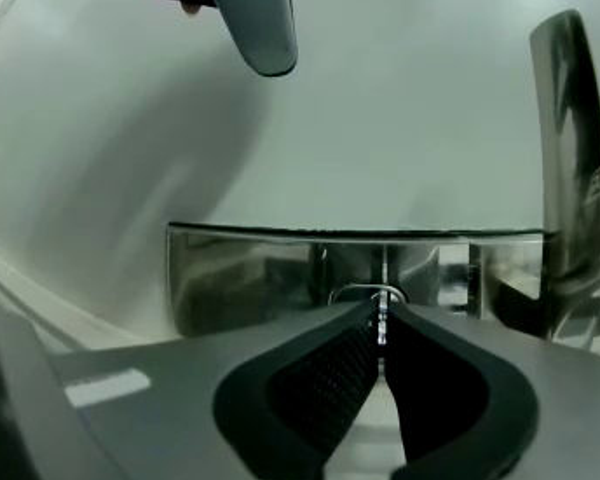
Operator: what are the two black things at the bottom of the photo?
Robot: they look like the fingers of the gripper the camera is mounted on.
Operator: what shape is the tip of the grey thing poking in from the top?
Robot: rounded
Operator: Estimate the distance from the camera to the spot at 572,171. Answer in cm. Round it.
Robot: ~5 cm
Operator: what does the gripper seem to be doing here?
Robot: it seems to be reaching toward a shiny metal piece by a pale surface, though the exact task isn't clear.
